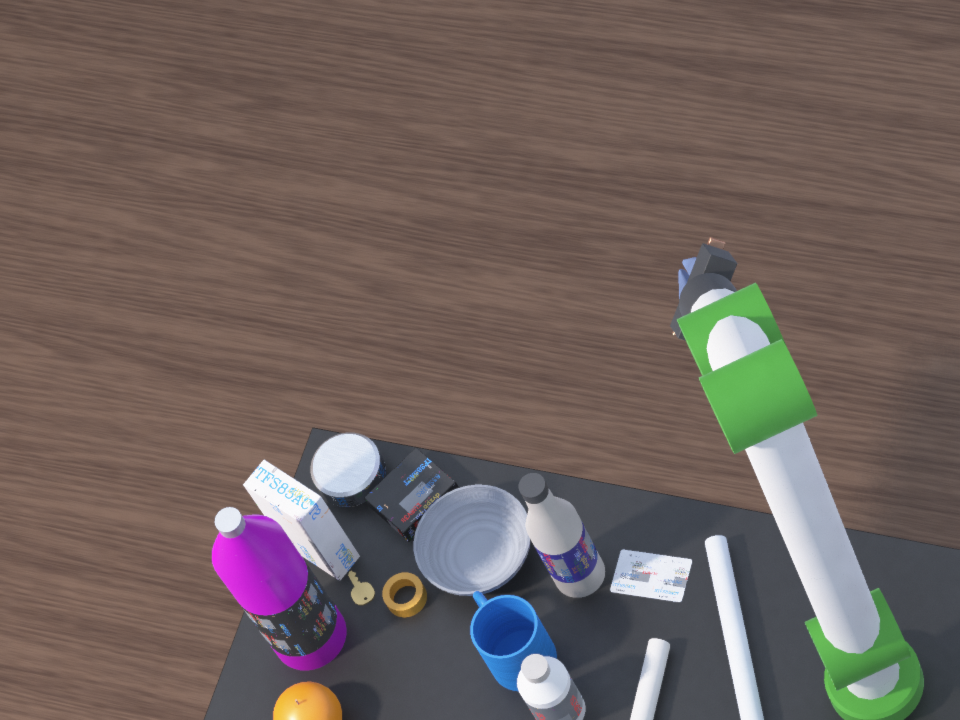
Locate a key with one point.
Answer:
[361, 590]

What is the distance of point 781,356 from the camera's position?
3.55m

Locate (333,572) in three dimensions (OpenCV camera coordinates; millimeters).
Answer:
(-170, 247, 4332)

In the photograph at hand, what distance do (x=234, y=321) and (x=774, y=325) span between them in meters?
2.06

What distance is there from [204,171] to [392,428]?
58.4 centimetres

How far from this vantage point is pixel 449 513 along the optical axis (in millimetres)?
4333

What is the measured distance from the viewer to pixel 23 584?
18.194 feet

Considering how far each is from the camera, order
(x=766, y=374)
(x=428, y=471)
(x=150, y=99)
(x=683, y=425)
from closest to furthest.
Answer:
(x=766, y=374) < (x=428, y=471) < (x=683, y=425) < (x=150, y=99)

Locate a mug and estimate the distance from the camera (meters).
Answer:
(508,636), 4.257 meters

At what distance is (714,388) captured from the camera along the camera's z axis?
3.55m

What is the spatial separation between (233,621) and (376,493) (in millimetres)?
1110

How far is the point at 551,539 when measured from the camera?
4.14 metres

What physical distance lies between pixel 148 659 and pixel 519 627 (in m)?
1.30

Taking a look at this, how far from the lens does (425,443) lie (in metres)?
5.49

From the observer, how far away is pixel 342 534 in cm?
430.3

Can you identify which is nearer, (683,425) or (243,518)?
(243,518)

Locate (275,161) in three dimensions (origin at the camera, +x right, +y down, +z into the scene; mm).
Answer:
(-318, -308, 5795)

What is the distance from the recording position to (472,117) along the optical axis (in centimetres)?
574.0

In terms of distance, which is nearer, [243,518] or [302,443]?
[243,518]
